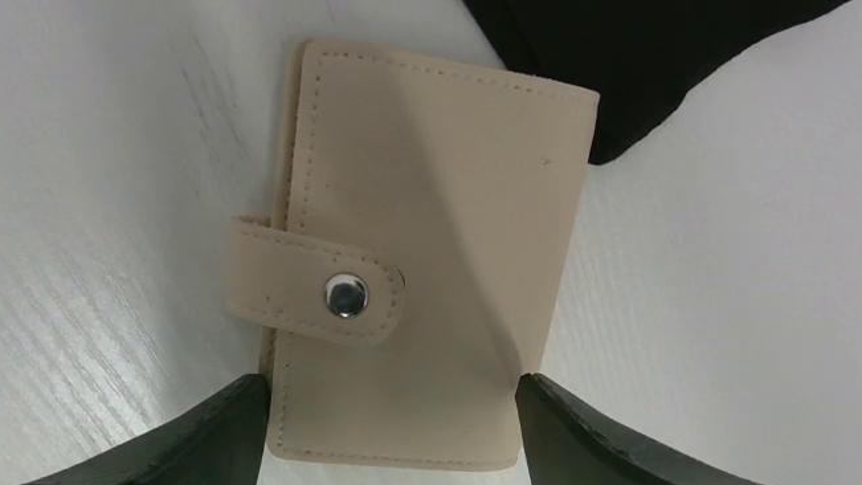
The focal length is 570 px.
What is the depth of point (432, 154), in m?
0.13
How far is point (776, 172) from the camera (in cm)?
18.2
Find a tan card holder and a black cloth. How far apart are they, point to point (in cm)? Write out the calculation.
Tan card holder: pixel (421, 221), depth ≈ 13.6 cm
Black cloth: pixel (636, 49), depth ≈ 14.7 cm
Difference in the image plane ≈ 7.3 cm
Depth difference = 14.7 - 13.6 = 1.1 cm
Distance = √(difference in the image plane² + depth difference²) = √(7.3² + 1.1²) = 7.4 cm
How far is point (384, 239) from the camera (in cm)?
13.6
